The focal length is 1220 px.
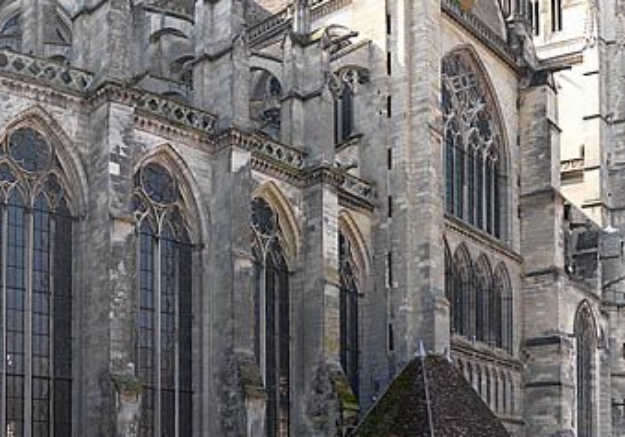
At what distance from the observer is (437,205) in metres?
35.4

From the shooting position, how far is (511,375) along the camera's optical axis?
41.9 metres

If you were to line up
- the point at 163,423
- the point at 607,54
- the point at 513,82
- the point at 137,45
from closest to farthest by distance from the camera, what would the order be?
the point at 163,423
the point at 137,45
the point at 513,82
the point at 607,54

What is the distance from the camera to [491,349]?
1588 inches

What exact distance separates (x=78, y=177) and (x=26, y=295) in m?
2.86

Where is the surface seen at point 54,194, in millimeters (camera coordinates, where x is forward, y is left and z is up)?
(25785, 5526, 520)

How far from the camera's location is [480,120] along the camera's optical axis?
136 feet

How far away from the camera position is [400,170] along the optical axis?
35146mm

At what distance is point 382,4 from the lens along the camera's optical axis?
118ft

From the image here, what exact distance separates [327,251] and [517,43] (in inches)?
611

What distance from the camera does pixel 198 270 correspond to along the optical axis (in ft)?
95.0

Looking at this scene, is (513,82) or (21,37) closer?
(21,37)

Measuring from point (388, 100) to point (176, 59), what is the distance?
246 inches

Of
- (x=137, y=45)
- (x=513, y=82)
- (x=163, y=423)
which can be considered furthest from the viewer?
(x=513, y=82)

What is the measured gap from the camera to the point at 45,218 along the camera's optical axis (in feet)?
83.7

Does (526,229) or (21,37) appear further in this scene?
(526,229)

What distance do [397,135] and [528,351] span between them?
37.6 feet

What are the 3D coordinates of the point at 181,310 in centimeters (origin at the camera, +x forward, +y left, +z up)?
(2850, 306, -216)

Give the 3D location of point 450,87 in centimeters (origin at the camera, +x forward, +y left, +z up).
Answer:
(3949, -430, 413)

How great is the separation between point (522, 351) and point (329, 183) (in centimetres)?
1426

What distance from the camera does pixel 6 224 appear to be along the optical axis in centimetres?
2468

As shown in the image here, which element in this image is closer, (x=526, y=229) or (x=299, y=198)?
(x=299, y=198)

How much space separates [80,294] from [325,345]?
7577mm
